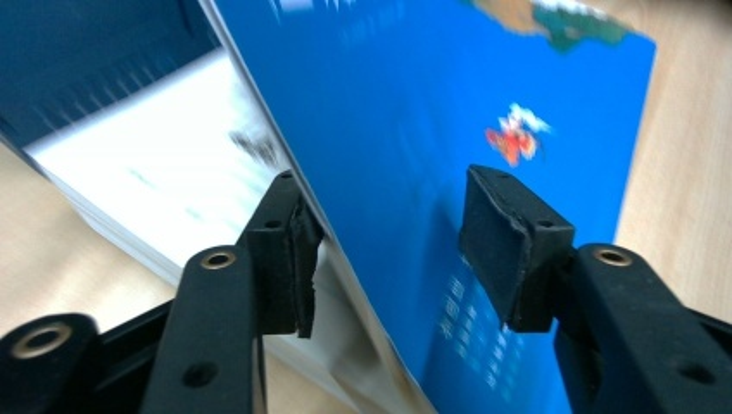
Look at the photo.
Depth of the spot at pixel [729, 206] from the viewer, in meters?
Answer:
0.188 m
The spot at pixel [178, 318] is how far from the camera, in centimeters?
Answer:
5.8 cm
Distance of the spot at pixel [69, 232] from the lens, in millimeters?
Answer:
144 mm
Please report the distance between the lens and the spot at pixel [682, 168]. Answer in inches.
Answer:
7.9 in
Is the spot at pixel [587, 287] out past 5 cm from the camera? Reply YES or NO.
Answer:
YES
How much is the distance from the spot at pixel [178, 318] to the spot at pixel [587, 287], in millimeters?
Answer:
66 mm
